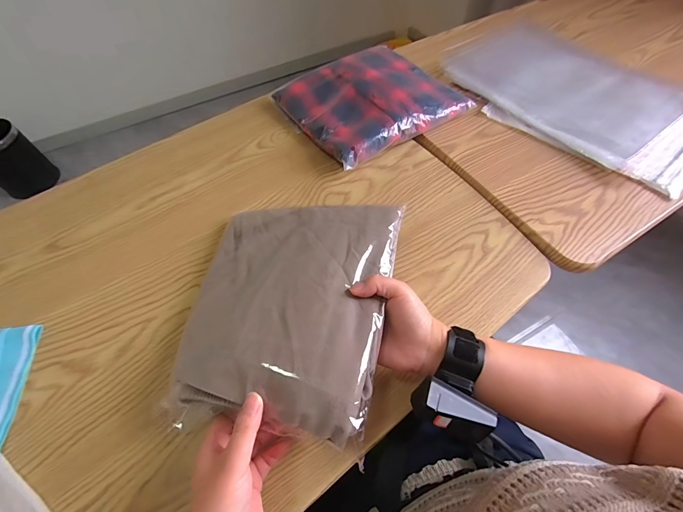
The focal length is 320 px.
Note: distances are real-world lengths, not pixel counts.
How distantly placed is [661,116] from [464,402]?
2.107ft

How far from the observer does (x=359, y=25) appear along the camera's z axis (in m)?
2.25

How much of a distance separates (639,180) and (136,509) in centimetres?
76.7

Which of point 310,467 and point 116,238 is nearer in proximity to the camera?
point 310,467

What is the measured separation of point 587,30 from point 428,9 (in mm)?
1548

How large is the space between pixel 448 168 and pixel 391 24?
217.5 cm

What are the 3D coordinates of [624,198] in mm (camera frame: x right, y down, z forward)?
(432, -87, 495)

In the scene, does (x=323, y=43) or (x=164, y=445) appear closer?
(x=164, y=445)

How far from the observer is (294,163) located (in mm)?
551

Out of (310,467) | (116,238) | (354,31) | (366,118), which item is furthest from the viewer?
(354,31)

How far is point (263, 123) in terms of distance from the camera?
60.1cm

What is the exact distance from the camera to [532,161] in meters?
0.54

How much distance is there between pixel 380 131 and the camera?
1.701 feet

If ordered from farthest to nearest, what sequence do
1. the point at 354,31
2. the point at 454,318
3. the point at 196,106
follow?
the point at 354,31
the point at 196,106
the point at 454,318

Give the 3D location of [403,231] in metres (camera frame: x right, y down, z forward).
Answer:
(0.091, -0.036, 0.475)

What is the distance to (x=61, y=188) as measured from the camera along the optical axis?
528 mm

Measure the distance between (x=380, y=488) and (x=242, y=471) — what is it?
0.890 ft

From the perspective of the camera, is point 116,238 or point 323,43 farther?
point 323,43

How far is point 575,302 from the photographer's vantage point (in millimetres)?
1236

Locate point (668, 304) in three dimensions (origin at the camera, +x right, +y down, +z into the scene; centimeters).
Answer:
(115.4, 17.1, 114.2)

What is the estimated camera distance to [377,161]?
1.815 feet

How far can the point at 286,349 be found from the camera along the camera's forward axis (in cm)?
29.8

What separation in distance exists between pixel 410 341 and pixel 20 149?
200.5cm
